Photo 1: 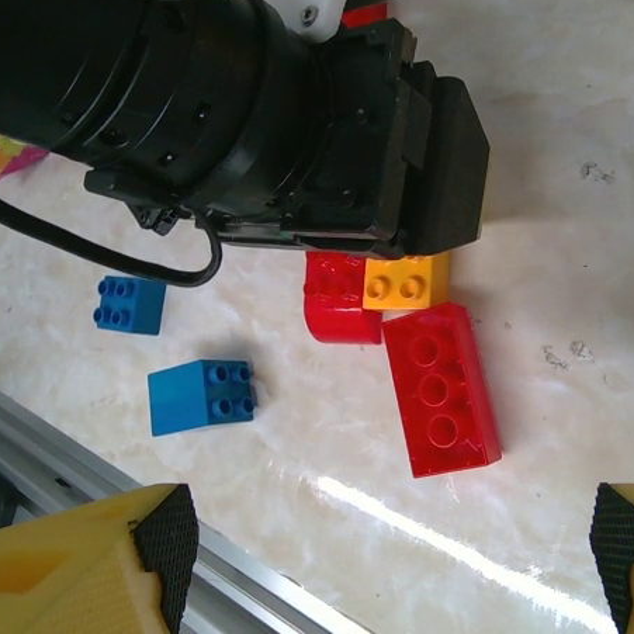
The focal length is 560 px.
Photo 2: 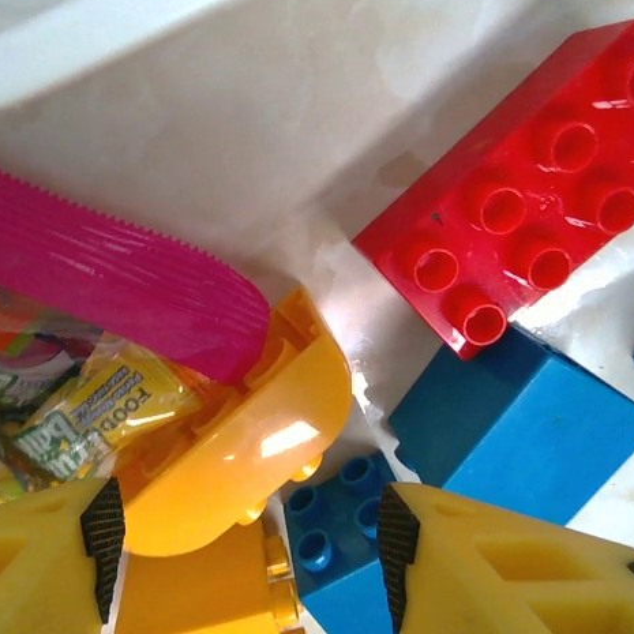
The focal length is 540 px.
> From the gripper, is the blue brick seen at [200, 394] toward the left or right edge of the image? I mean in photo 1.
left
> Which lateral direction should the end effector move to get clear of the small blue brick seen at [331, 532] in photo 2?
left
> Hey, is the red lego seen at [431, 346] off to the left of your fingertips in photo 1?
nope
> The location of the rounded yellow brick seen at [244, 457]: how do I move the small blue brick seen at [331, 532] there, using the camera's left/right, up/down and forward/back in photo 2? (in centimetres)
2.1 cm left, 2.4 cm up and 2.3 cm back
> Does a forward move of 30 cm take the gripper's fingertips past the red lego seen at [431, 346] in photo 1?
yep
